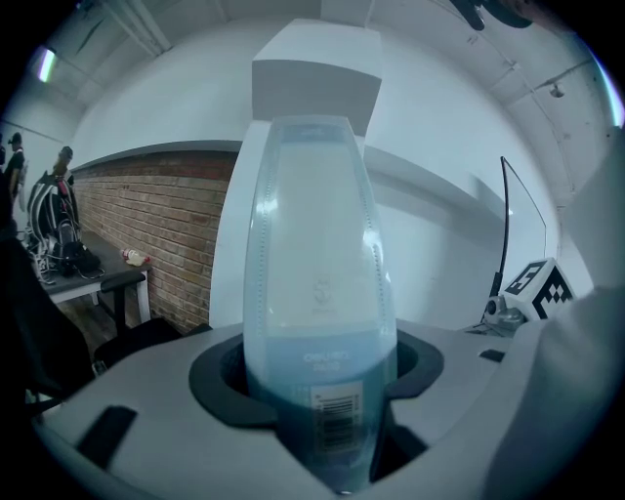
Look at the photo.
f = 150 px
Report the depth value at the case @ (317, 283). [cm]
Looks like 7 cm.
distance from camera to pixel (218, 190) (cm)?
Around 62 cm.
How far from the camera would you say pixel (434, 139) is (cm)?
The camera is 46 cm from pixel (434, 139).
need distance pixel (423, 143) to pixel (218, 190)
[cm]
About 95 cm apart.
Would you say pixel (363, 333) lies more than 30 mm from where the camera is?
Yes.
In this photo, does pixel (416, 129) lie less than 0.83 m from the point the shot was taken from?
Yes.
